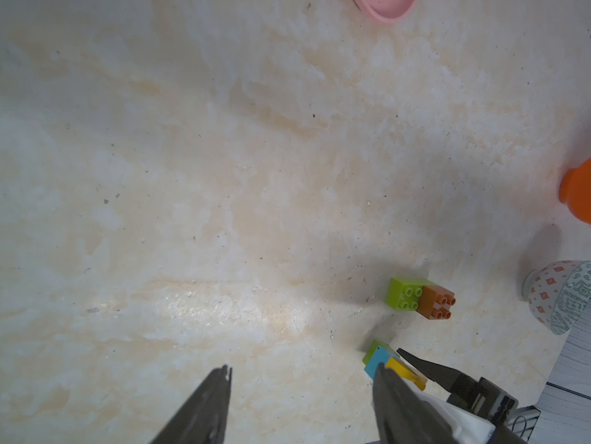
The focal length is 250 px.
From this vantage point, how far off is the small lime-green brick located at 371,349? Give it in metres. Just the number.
0.299
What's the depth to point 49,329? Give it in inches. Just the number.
6.6
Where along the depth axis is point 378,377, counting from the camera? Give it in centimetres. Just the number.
8.6
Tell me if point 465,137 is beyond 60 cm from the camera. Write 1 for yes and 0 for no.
0
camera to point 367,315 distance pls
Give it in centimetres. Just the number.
28.7
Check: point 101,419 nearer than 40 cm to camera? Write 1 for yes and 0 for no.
1
